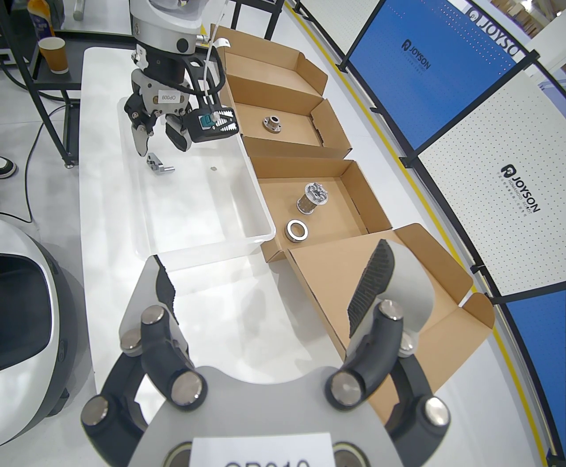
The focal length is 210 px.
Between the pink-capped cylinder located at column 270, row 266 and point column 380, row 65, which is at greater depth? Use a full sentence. I don't see the pink-capped cylinder anywhere in the frame.
